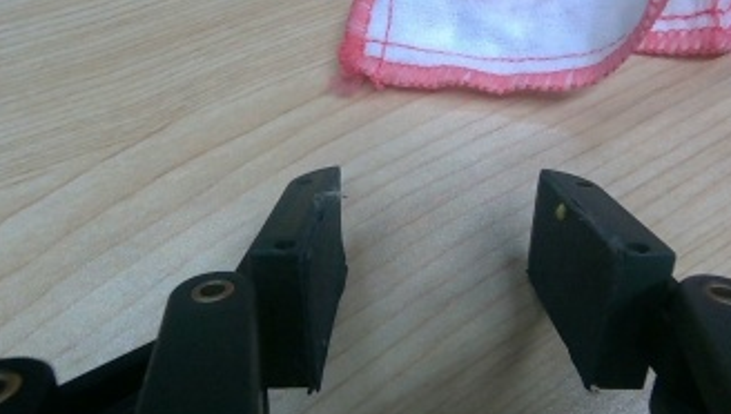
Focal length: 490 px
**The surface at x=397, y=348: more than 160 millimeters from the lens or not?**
No.

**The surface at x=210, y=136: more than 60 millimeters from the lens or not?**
Yes.

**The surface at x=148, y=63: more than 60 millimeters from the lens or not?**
Yes.

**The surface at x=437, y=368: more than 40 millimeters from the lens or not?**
Yes.

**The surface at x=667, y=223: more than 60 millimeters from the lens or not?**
Yes.

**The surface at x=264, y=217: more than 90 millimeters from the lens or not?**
Yes.

